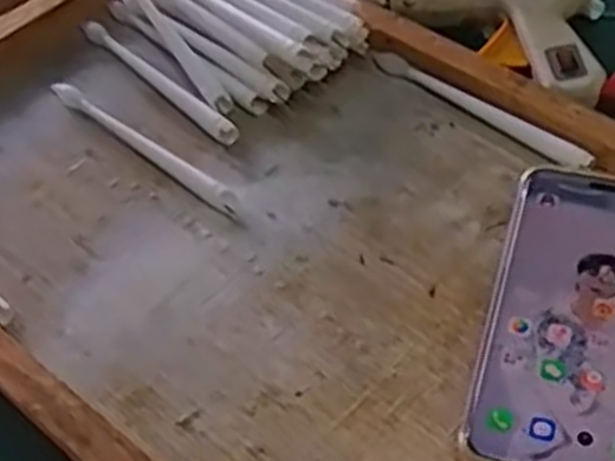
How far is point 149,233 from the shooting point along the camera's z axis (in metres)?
0.452

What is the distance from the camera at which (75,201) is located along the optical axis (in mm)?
473

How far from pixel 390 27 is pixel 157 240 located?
0.190m

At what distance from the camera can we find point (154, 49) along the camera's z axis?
0.546 m

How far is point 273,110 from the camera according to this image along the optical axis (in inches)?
19.73

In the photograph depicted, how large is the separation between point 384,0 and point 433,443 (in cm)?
28.9

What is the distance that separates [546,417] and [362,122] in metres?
0.210

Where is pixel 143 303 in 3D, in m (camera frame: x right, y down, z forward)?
(-0.076, 0.035, 0.422)

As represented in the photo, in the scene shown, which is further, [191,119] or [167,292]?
[191,119]

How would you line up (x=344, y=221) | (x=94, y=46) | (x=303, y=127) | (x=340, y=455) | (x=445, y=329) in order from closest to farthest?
(x=340, y=455), (x=445, y=329), (x=344, y=221), (x=303, y=127), (x=94, y=46)

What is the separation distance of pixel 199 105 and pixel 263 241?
0.093 m

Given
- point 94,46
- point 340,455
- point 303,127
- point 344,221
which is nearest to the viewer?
point 340,455

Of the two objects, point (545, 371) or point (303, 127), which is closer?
point (545, 371)

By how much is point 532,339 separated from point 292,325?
0.354 ft

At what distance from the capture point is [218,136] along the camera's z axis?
0.490 metres

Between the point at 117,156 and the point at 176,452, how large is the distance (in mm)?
184

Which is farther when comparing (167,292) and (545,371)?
(167,292)

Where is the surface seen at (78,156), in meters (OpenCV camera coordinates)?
(-0.122, -0.039, 0.493)

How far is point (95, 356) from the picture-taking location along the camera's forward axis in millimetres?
408

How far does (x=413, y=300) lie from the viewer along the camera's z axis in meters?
0.413

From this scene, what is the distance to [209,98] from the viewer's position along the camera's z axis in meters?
0.506

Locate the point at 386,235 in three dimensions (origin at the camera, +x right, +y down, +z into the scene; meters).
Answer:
(0.039, 0.003, 0.440)

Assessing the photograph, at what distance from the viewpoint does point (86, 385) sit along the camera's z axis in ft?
1.303
